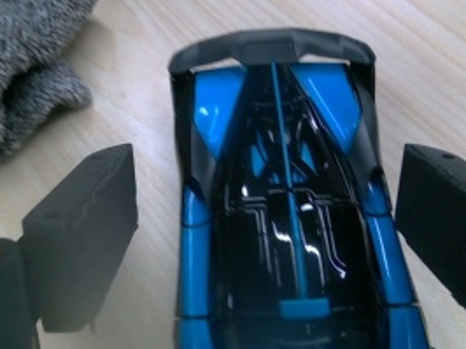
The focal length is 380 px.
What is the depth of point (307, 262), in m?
0.093
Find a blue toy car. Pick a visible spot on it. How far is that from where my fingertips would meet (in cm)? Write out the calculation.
Where the fingertips would meet: pixel (264, 165), depth ≈ 11.2 cm
Blue toy car: pixel (295, 286), depth ≈ 9.0 cm
Forward = object depth - fingertip depth = 9.0 - 11.2 = -2.2 cm
Right of the fingertips ≈ 0.6 cm
Down from the fingertips ≈ 2.8 cm
Total distance = √(forward² + right² + down²) = √((-2.2)² + 0.6² + 2.8²) = 3.6 cm
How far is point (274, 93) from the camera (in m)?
0.119
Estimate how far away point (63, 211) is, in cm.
6.6
